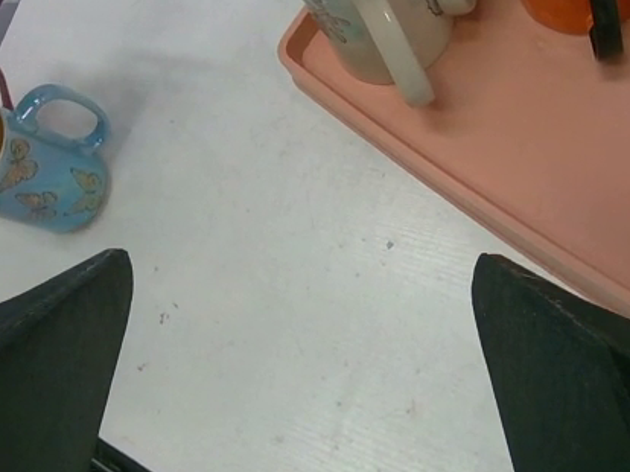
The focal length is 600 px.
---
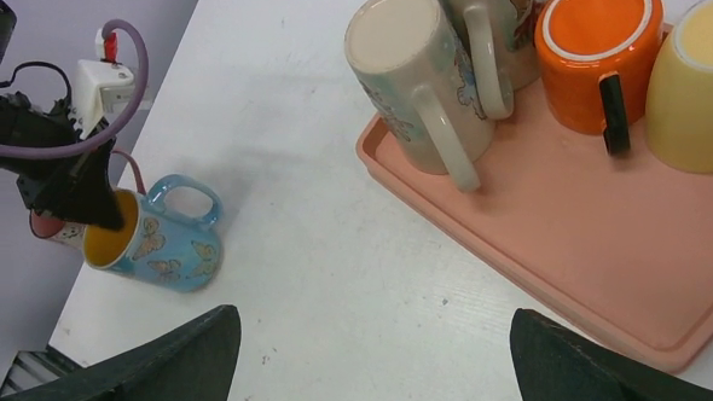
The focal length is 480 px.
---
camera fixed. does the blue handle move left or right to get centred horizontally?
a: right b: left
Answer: a
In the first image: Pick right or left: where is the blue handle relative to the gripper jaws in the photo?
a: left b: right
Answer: a
